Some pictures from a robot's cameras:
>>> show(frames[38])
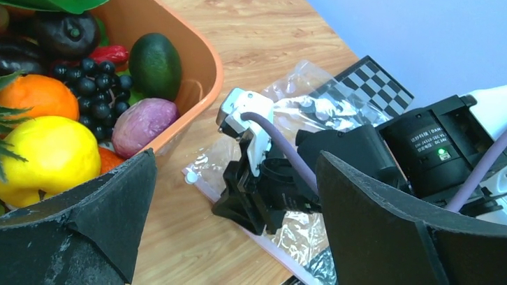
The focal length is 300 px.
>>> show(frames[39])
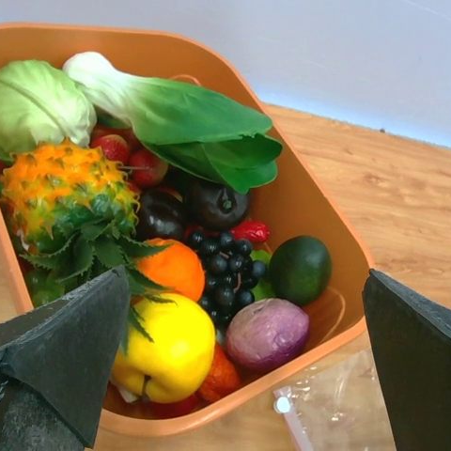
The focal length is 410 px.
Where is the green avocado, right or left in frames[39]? right
